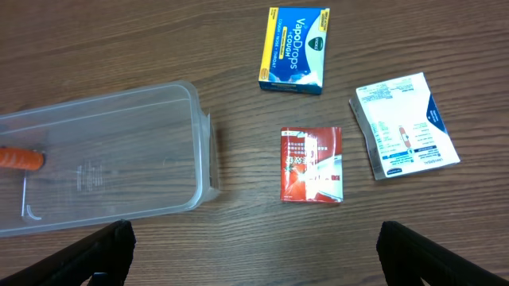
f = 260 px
- finger-to-red box at (x=310, y=164) gap: 213 mm.
- finger-to-blue box at (x=294, y=49) gap: 287 mm.
